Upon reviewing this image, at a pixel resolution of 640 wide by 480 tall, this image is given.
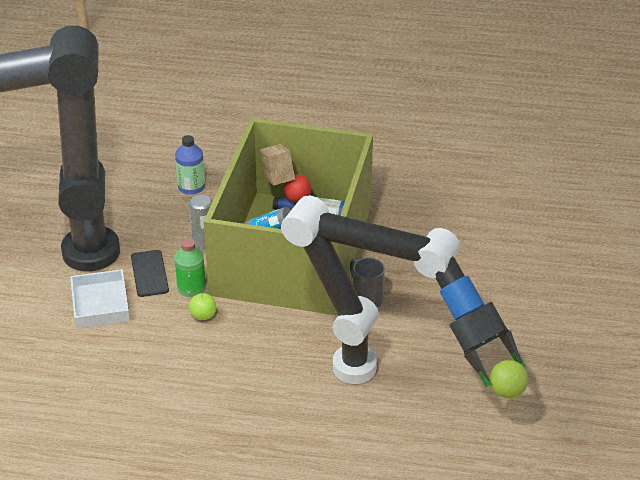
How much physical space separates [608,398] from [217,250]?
905 millimetres

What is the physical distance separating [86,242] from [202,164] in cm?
38.1

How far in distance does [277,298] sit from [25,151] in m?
0.89

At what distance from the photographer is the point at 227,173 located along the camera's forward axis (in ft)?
10.28

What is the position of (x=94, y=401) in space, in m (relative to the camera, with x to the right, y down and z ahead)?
(-0.475, 0.340, 2.896)

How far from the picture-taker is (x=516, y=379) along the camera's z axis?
2729 millimetres

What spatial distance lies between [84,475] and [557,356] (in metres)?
1.04

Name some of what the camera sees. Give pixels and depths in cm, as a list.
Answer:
- mug (368, 279): 305.3 cm
- phone (149, 273): 319.2 cm

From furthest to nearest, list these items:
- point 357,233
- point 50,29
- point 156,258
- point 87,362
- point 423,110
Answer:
1. point 50,29
2. point 423,110
3. point 156,258
4. point 87,362
5. point 357,233

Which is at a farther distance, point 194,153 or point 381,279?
point 194,153

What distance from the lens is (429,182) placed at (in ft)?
11.37

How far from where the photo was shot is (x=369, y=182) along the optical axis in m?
3.31

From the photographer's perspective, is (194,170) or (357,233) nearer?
(357,233)

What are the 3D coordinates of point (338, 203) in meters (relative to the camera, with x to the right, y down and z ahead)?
(0.045, -0.088, 3.307)

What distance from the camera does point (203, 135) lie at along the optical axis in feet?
11.87

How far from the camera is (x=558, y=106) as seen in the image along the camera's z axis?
12.206 ft

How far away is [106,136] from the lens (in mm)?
3614

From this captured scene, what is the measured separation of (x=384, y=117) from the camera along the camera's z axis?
12.076 feet
